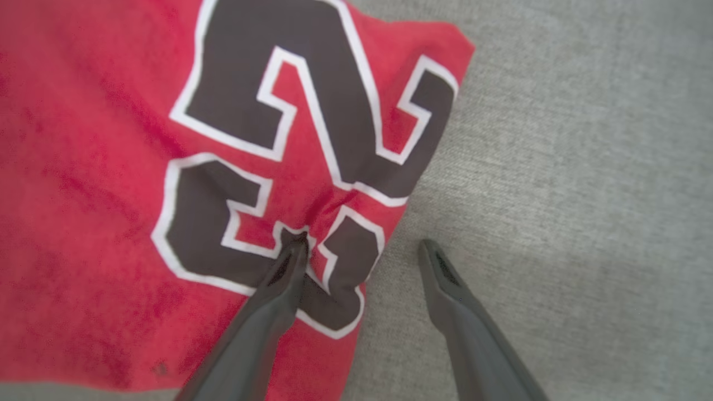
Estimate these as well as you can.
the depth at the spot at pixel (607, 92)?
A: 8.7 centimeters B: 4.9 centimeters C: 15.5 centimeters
A
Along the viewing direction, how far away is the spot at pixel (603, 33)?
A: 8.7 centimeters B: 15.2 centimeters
A
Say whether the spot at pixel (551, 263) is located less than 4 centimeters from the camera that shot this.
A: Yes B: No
B
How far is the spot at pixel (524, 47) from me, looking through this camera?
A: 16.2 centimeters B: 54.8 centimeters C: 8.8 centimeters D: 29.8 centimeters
C
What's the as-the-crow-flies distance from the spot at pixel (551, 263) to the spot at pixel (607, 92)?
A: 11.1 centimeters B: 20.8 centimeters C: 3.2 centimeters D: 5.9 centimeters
D
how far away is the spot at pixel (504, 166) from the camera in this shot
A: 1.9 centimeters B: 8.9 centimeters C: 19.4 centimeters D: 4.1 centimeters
B
